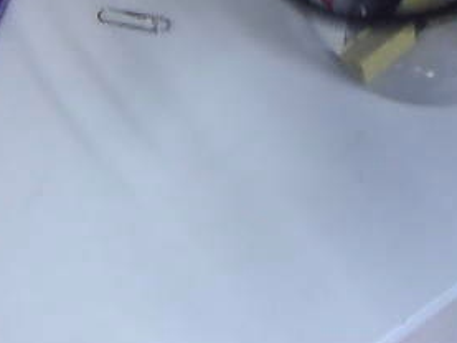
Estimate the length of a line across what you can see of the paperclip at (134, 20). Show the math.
Physical size: about 2.9 cm
Edge pixels: (96, 15), (171, 26)
Size in the image = sqrt((171 - 96)^2 + (26 - 15)^2) = 76 px
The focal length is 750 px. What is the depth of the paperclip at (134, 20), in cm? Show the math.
Distance = focal length * physical size / size in the image = 750 * 2.9 / 76 = 28.6 cm
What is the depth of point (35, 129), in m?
0.27
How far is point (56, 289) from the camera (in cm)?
24.6
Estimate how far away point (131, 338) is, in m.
0.24
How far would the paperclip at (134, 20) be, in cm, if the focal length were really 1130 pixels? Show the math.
Distance = focal length * physical size / size in the image = 1130 * 2.9 / 76 = 43.1 cm
